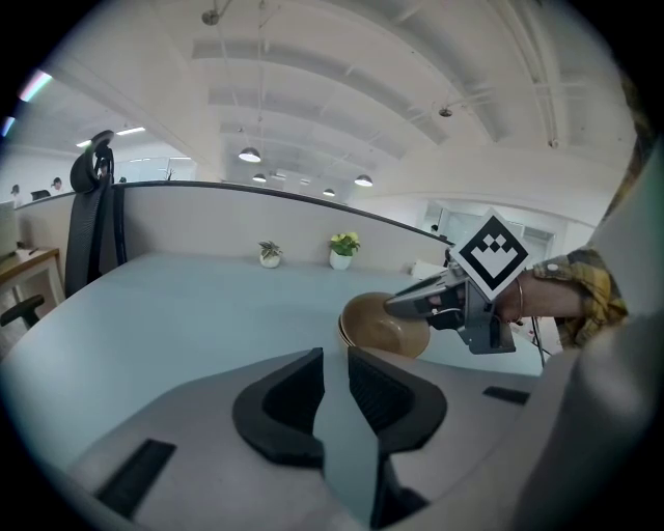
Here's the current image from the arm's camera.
Query: How far is the surface at (377, 383) located from the surface at (399, 301)?
Result: 0.149 meters
Query: What is the depth value of the surface at (361, 359)?
Result: 0.090 meters
Query: What's the z-distance of the surface at (294, 273) from the camera?
Result: 0.494 meters
Query: Is the surface at (405, 196) less than 2 meters from the camera? Answer yes or no.
Result: no
Query: Which of the surface at (277, 369) and the surface at (399, 301) is the camera farther from?
Result: the surface at (399, 301)
